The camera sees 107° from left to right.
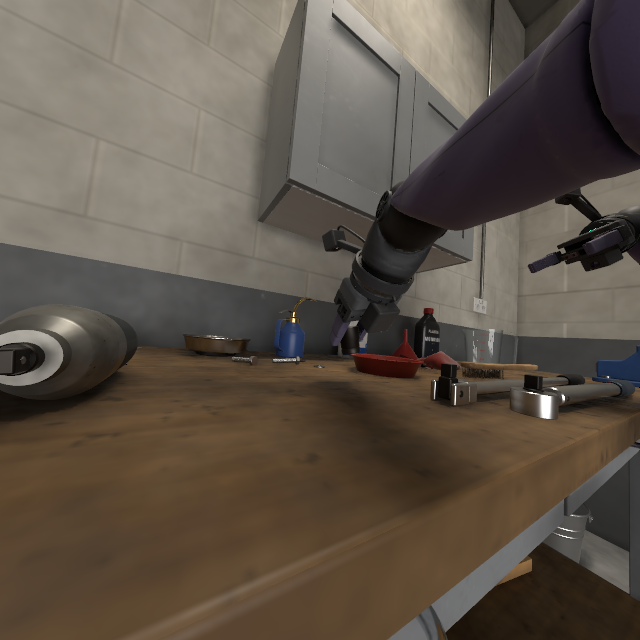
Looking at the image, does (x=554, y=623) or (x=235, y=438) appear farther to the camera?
(x=554, y=623)

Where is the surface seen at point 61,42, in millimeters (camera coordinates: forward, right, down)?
(545, -598, -642)

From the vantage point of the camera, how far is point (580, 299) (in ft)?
4.839

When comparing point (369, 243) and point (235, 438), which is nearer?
point (235, 438)

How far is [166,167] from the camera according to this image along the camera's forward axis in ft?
2.118

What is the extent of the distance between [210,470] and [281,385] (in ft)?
0.607

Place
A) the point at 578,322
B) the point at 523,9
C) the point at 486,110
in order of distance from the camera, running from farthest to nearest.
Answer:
the point at 523,9 > the point at 578,322 > the point at 486,110

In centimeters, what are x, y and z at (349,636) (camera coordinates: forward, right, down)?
(7.1, 0.9, 9.5)

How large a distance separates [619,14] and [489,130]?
4.6 cm

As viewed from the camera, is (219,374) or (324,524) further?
(219,374)

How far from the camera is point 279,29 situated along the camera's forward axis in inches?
32.38

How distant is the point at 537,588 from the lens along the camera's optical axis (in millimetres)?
734

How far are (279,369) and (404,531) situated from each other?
13.70 inches

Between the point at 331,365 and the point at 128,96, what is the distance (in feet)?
2.817

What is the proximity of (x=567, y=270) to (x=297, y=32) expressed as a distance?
6.437 feet

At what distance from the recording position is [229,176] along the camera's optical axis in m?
0.729

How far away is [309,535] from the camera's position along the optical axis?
0.246 feet

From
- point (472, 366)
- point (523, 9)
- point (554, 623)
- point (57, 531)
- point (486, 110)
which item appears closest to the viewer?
point (57, 531)

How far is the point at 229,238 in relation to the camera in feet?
2.381

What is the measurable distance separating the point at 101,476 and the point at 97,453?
0.89 inches

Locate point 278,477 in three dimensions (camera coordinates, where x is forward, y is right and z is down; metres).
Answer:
(0.104, -0.018, 0.069)

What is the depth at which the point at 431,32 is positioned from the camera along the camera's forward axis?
127.2 centimetres

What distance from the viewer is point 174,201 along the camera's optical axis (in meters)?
0.654
